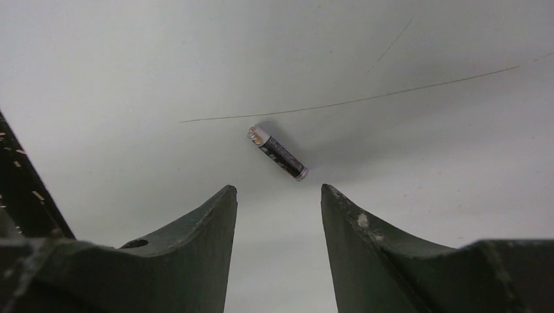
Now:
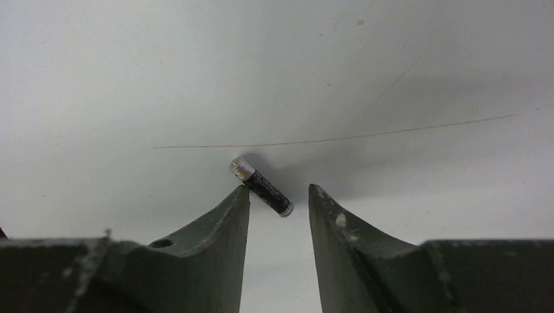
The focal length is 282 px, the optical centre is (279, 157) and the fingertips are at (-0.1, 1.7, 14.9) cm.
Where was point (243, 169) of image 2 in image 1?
[259, 135]
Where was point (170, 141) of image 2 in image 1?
[194, 114]
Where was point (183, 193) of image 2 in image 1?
[207, 163]
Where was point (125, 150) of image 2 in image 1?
[156, 125]
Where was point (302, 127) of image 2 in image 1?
[311, 93]
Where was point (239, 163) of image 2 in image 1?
[255, 131]
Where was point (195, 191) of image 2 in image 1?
[218, 160]
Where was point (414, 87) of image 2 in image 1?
[411, 48]
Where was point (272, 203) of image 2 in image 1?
[287, 167]
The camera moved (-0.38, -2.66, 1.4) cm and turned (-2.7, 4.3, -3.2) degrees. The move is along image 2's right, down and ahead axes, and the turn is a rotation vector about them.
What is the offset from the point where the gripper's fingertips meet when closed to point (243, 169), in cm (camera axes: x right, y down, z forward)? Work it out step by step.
In image 1: (259, 135)
Lens distortion: small
Corrected for the turn = (259, 135) rotated by (2.7, -4.3, 3.2) degrees = (239, 120)
Parallax in y = 120 − 169 = -49 px
Pixels from centre = 120 − 157 = -37 px
Depth = (focal length × move down − pixels from centre × move ahead) / parallax = (282 × (-2.66) − (-37) × 1.4) / (-49) = (-750.12 − (-51.8)) / (-49) = -698.32 / (-49) = 14.3 cm
Right of the camera = (x − centre x) × depth / focal length = (243 − 279) × 14.3 / 282 = -1.8 cm
Down from the camera = (y − centre y) × depth / focal length = (169 − 157) × 14.3 / 282 = 0.6 cm
From the fingertips = (right, down, depth) − fingertips = (-1.8, 0.6, 14.3) − (-0.1, 1.7, 14.9) = (-1.7, -1.1, -0.6) cm
Between the fingers? maybe
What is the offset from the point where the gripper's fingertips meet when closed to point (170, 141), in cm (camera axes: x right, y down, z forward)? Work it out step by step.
In image 1: (194, 114)
Lens distortion: small
Corrected for the turn = (194, 114) rotated by (2.7, -4.3, 3.2) degrees = (172, 94)
Parallax in y = 94 − 141 = -47 px
Pixels from centre = 94 − 157 = -63 px
Depth = (focal length × move down − pixels from centre × move ahead) / parallax = (282 × (-2.66) − (-63) × 1.4) / (-47) = (-750.12 − (-88.2)) / (-47) = -661.92 / (-47) = 14.1 cm
Right of the camera = (x − centre x) × depth / focal length = (170 − 279) × 14.1 / 282 = -5.4 cm
Down from the camera = (y − centre y) × depth / focal length = (141 − 157) × 14.1 / 282 = -0.8 cm
From the fingertips = (right, down, depth) − fingertips = (-5.4, -0.8, 14.1) − (-0.1, 1.7, 14.9) = (-5.3, -2.5, -0.8) cm
Between the fingers? no
